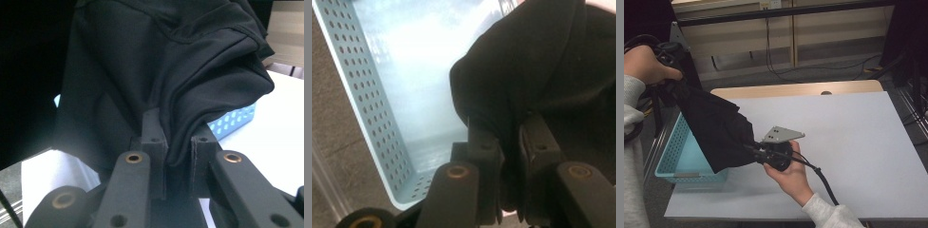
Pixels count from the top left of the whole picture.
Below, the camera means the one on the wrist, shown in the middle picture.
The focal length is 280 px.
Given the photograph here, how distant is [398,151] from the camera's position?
0.39 metres

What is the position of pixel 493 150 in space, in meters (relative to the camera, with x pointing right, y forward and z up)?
(0.009, 0.082, -0.011)

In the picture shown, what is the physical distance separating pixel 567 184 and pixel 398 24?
358mm

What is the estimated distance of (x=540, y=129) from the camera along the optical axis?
92 mm

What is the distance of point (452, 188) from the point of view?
0.07 metres

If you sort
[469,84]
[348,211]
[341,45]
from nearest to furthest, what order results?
[469,84]
[341,45]
[348,211]

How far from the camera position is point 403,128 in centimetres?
40.6

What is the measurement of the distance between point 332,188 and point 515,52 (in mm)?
1255

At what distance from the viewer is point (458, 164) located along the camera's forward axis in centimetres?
7.7

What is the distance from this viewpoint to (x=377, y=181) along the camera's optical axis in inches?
45.90

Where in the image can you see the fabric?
(560, 79)

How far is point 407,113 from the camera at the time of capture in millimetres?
401

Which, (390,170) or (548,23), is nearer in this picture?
(548,23)

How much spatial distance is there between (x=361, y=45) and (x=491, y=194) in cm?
34.2

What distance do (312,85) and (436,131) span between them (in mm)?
893

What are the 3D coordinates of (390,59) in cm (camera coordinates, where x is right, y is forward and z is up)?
(-10.3, 38.6, 7.7)

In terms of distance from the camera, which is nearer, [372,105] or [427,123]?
[372,105]

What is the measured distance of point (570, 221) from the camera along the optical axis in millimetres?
61
